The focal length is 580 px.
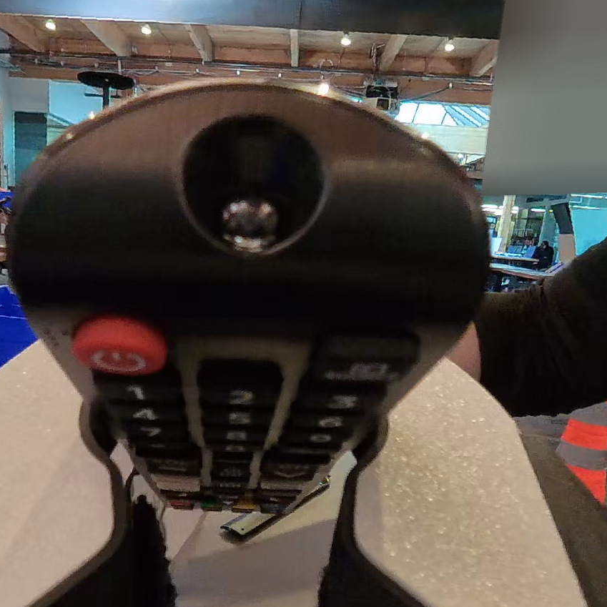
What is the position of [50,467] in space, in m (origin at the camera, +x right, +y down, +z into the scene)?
(-0.037, 0.024, 0.077)

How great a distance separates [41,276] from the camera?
0.172ft

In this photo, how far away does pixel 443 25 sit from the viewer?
14.311ft

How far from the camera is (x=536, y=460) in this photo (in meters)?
0.087

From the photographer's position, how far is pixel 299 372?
6.5 centimetres

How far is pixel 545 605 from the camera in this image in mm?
65

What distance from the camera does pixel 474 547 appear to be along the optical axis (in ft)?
0.235

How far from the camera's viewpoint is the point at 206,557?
346mm

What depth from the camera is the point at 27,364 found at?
98mm

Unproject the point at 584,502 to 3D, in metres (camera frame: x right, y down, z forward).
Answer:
(0.037, 0.028, 0.080)

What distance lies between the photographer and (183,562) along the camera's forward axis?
0.336 meters
